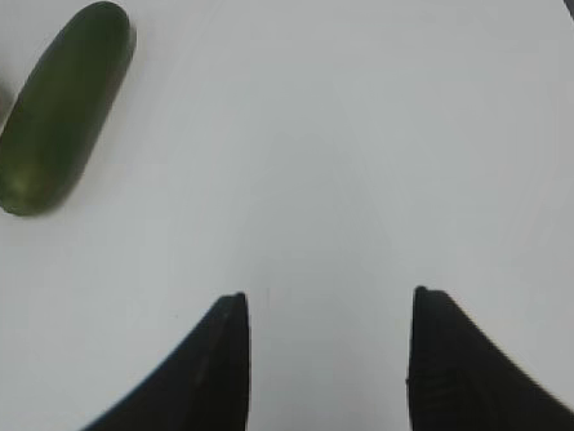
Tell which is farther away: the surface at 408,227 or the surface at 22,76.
the surface at 22,76

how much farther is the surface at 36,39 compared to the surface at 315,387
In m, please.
0.150 m

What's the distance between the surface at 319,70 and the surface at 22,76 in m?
0.211 m

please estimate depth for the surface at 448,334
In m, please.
0.097 m

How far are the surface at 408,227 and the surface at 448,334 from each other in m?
0.298 m

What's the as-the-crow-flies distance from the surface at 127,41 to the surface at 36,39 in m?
0.075 m

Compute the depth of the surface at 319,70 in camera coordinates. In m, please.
0.468 m

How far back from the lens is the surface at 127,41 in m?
0.466 m

